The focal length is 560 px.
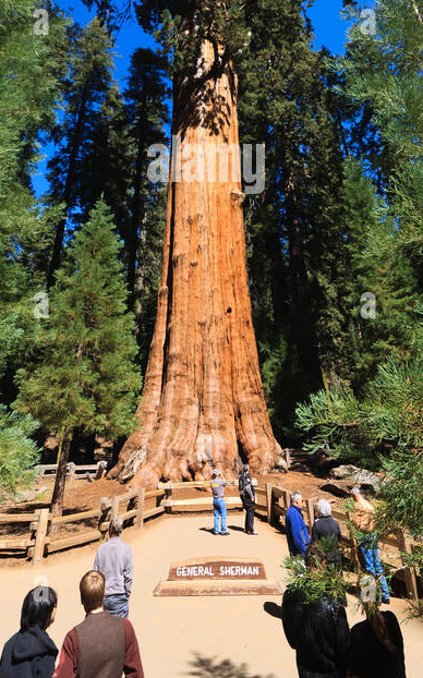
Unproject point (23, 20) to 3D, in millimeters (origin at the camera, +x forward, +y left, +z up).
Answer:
(4171, 1563, 2636)

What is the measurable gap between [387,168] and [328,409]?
4.44 ft

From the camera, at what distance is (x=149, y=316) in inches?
1107

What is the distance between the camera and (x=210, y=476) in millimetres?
14794

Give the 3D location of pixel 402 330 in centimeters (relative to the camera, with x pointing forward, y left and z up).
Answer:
(275, -91, 7)

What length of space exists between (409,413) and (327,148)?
23.3 meters

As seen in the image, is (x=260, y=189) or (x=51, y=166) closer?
(x=260, y=189)

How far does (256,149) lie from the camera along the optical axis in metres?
21.1

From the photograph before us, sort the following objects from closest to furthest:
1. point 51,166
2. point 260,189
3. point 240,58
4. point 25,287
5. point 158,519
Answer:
point 25,287, point 158,519, point 240,58, point 260,189, point 51,166

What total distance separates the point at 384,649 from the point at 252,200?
24.8m

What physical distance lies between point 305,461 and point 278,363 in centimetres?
452

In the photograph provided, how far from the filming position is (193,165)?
15857 millimetres

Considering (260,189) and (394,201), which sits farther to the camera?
(260,189)

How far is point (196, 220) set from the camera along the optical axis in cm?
1585

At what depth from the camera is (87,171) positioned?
30516 mm

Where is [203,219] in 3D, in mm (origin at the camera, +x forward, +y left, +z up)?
(15872, 238, 3551)

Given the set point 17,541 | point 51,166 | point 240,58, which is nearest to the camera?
point 17,541

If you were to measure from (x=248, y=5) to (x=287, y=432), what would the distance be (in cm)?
1513

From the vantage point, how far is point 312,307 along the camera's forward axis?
77.6ft

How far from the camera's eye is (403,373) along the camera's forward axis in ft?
8.43

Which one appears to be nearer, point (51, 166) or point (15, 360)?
point (15, 360)

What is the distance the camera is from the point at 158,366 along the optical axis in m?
16.3

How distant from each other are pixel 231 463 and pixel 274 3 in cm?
1332
